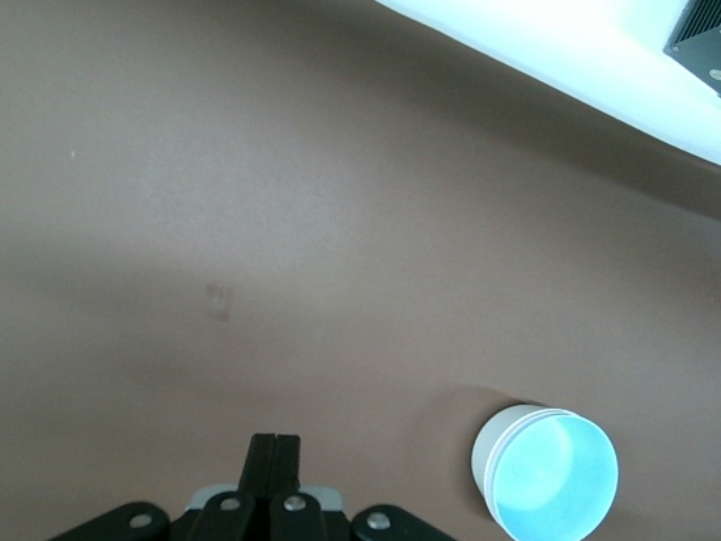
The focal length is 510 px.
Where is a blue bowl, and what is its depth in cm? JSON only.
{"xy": [552, 485], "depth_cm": 47.2}
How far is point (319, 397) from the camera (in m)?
0.439
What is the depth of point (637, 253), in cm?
48.6
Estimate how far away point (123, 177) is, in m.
0.396
